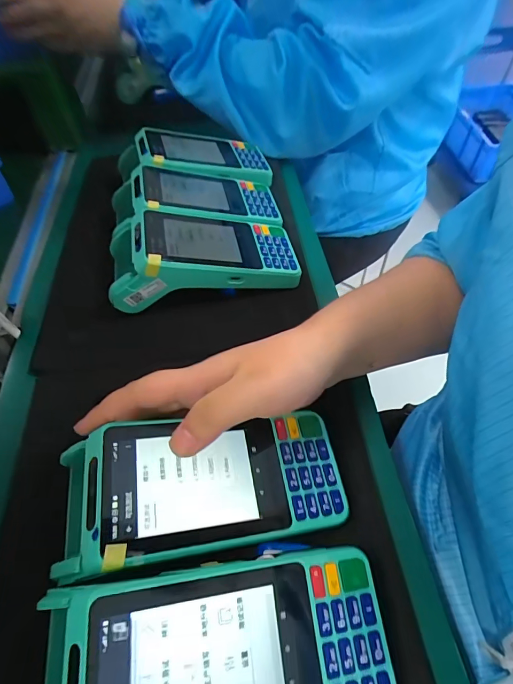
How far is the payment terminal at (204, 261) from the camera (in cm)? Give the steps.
Edge pixels: (108, 295), (299, 265)
Physical size ≈ 18.0 cm
Apparent size = sqrt((299 - 108)^2 + (295 - 265)^2) = 193 px
Focal length ≈ 380 px
Depth = focal length * physical size / apparent size = 380 * 18.0 / 193 = 35.4 cm
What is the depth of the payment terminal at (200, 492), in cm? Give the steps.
Edge pixels: (50, 571), (349, 505)
Physical size ≈ 18.5 cm
Apparent size = sqrt((349 - 50)^2 + (571 - 505)^2) = 306 px
Depth = focal length * physical size / apparent size = 380 * 18.5 / 306 = 23.0 cm
